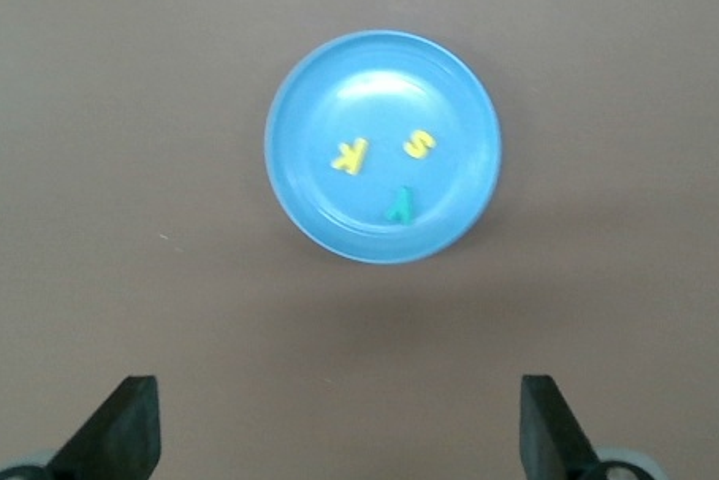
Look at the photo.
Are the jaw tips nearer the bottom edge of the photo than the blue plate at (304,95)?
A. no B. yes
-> B.
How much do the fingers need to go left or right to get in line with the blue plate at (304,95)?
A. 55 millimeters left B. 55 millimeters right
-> A.
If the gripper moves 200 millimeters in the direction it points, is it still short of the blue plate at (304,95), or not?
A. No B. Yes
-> B.
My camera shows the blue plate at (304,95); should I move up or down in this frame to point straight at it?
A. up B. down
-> A.
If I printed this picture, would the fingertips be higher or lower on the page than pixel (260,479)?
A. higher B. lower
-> A.
